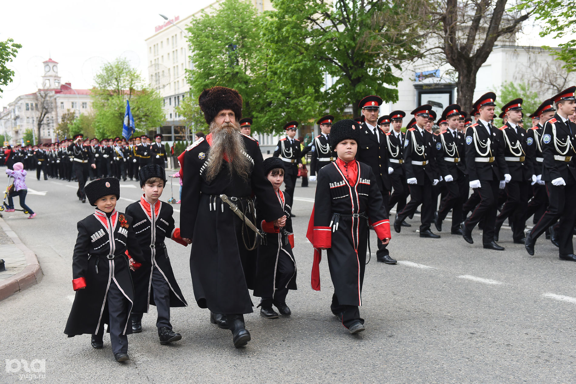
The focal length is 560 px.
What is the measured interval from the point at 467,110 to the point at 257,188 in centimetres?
1276

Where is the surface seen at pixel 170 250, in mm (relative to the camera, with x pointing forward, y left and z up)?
(8805, 1856, -931)

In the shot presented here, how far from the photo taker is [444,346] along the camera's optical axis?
431cm

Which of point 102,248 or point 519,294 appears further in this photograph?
point 519,294

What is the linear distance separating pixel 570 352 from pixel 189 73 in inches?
1253

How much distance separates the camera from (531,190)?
9.72 metres

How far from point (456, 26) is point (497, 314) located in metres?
11.8

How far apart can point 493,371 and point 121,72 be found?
62.9 m

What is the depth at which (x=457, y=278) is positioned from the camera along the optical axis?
6.48 meters

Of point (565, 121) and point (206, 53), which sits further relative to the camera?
point (206, 53)

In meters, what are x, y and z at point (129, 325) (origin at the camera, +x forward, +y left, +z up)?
(4.45, 1.26, -1.06)

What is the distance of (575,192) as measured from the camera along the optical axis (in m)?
7.31

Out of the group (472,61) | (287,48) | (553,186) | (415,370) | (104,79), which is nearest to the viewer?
(415,370)

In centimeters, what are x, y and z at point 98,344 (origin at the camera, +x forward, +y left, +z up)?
(448, 153, -122)

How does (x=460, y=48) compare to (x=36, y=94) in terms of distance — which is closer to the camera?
(x=460, y=48)

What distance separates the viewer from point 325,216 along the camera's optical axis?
477 centimetres

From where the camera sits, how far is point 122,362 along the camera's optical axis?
4141 millimetres

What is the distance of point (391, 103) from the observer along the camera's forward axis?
38375 millimetres

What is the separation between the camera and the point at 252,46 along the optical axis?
108 ft

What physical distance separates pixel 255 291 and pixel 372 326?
1.09 meters

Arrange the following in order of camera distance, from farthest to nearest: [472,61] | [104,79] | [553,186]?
1. [104,79]
2. [472,61]
3. [553,186]

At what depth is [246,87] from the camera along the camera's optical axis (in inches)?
1241

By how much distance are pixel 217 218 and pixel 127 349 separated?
1.20m
